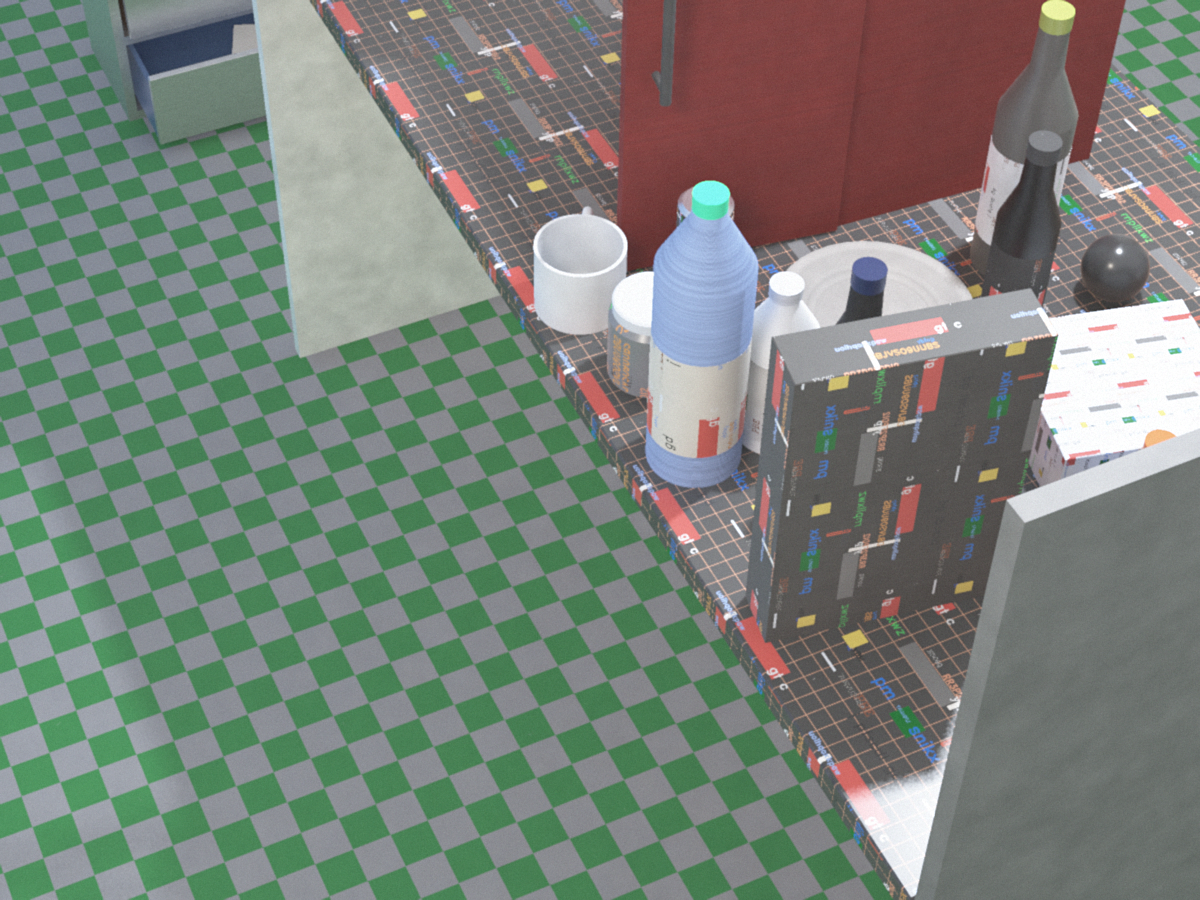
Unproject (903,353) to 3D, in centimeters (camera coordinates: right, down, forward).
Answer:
(22.9, -7.3, 163.4)

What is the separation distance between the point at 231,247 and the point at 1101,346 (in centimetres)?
169.9

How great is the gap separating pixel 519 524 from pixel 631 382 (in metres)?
0.958

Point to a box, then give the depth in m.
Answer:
(892, 460), 1.707 m

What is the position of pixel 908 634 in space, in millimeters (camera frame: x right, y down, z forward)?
(264, 158, 1849)

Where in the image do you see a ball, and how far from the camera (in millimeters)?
[1115,267], 2087 millimeters

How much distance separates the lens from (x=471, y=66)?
2.377m

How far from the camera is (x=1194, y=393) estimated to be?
6.401 ft

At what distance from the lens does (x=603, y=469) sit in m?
3.024

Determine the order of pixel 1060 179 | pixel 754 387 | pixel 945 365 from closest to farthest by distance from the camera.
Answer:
pixel 945 365
pixel 754 387
pixel 1060 179

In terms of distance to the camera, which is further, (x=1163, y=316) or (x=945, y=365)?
(x=1163, y=316)

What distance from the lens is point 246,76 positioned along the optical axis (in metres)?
3.447

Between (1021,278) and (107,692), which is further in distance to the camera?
(107,692)

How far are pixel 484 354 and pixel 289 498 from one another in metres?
0.385

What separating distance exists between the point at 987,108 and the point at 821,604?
24.44 inches

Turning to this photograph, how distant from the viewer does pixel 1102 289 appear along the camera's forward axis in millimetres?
2102

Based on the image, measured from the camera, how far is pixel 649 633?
2.828m

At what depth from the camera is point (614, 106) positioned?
2333 mm

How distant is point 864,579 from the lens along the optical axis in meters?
1.812
